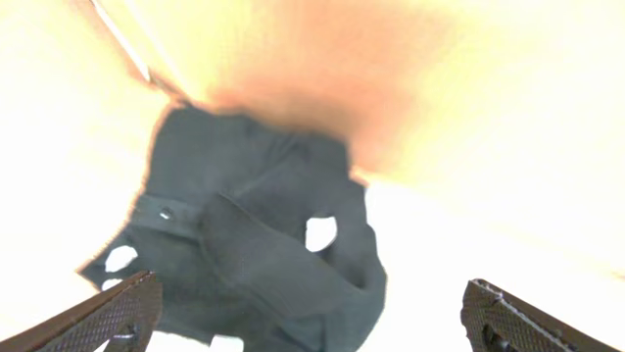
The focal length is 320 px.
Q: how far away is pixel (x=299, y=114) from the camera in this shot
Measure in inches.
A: 14.8in, roughly.
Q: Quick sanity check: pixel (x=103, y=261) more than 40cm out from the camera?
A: Nope
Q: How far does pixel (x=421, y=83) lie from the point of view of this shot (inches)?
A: Close to 9.8in.
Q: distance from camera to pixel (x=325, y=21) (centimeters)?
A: About 23.1cm.
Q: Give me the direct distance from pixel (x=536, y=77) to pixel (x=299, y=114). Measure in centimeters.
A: The distance is about 23.6cm.
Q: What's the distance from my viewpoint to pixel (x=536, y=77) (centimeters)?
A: Maybe 20.3cm.
